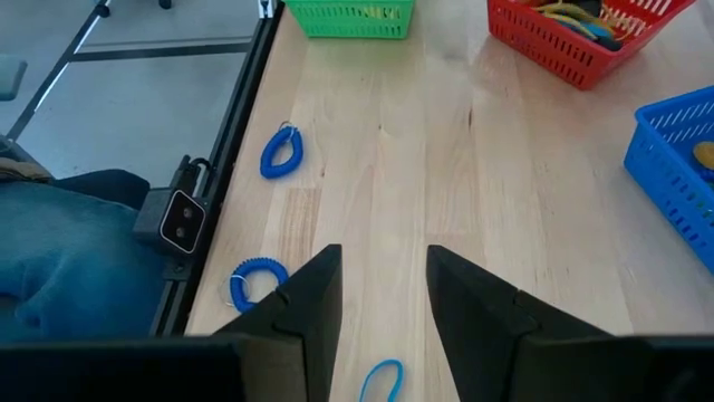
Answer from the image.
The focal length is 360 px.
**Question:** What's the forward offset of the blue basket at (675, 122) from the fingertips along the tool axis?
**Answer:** 7.4 inches

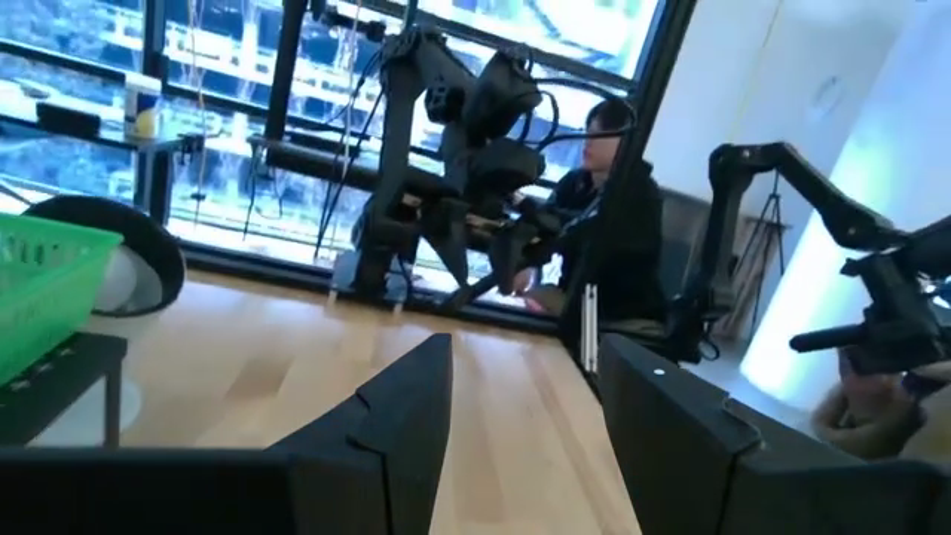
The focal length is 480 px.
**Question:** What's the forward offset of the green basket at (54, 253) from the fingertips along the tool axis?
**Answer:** 6.4 inches

